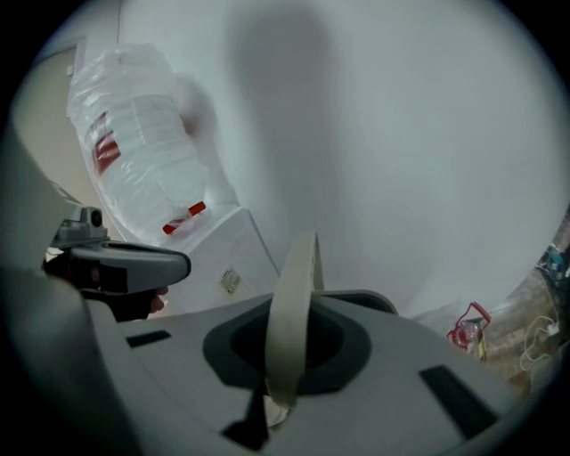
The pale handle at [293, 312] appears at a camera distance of 7 cm.
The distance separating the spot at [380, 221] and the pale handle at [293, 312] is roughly 27 cm.
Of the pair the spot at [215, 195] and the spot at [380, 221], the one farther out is the spot at [215, 195].
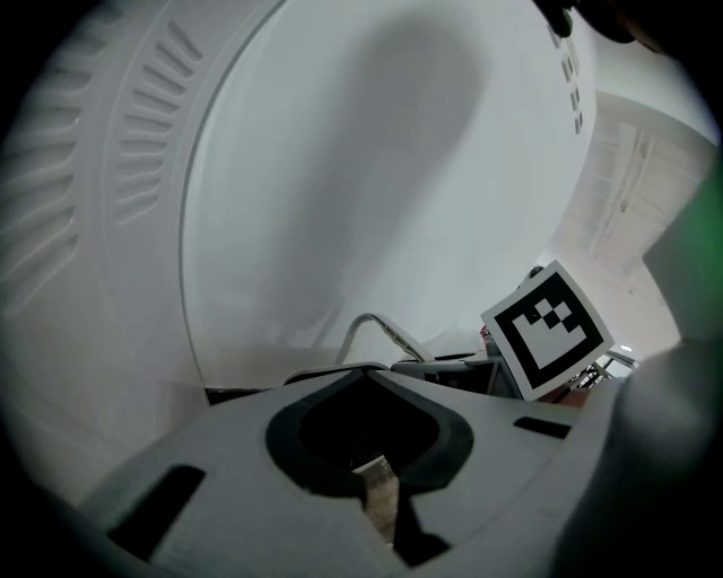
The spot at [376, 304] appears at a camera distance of 34 cm.
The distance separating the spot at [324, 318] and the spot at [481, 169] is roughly 40 cm.
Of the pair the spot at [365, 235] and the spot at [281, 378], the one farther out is the spot at [281, 378].
